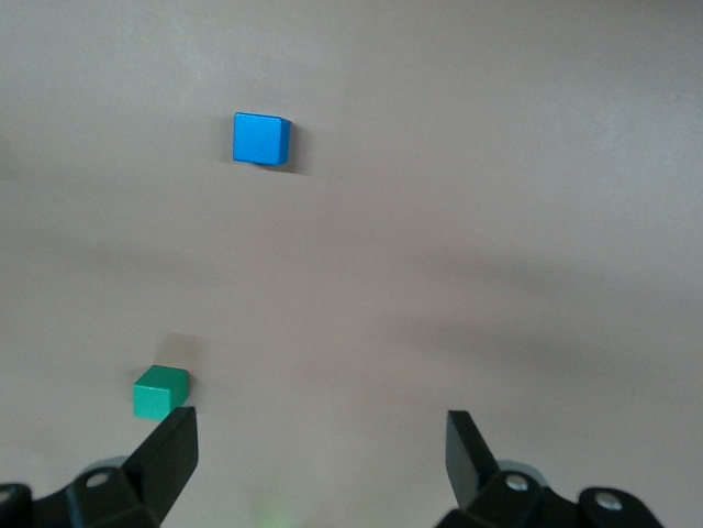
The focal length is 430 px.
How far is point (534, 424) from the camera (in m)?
0.58
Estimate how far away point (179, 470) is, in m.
0.14
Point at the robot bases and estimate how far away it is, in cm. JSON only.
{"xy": [165, 462], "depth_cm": 12.5}
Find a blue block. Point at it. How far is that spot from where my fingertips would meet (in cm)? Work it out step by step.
Where the fingertips would meet: pixel (326, 420), depth: about 16.4 cm
Blue block: pixel (260, 140), depth: about 44.0 cm
Forward = object depth - fingertip depth = 44.0 - 16.4 = 27.6 cm
Right of the fingertips: about -8.6 cm
Down from the fingertips: about -19.0 cm
Distance = sqrt(forward^2 + right^2 + down^2) = sqrt(27.6^2 + (-8.6)^2 + (-19.0)^2) = 34.6 cm
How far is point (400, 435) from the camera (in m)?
0.59
